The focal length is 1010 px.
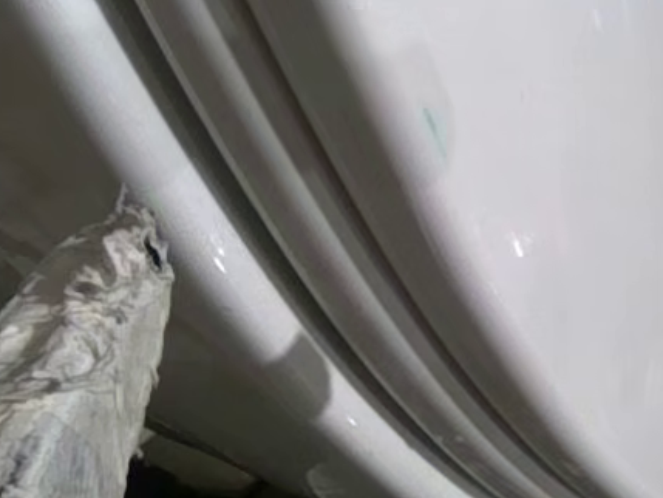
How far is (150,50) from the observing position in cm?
13.9

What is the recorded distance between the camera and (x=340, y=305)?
0.166 meters

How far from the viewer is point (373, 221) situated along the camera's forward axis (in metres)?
0.162

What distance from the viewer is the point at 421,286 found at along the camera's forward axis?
0.170 meters

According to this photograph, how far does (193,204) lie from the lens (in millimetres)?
149

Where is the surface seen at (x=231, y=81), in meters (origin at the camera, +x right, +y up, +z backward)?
(-0.013, 0.023, -0.140)

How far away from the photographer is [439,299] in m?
0.172

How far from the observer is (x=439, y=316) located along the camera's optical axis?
175 mm

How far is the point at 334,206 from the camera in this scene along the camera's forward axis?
0.515ft

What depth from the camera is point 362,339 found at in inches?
6.88
